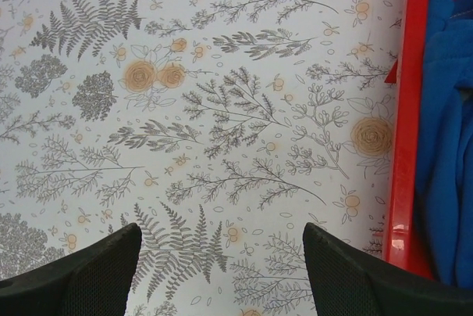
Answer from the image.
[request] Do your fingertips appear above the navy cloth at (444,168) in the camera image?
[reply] no
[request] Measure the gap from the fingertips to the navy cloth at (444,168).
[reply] about 6.9 inches
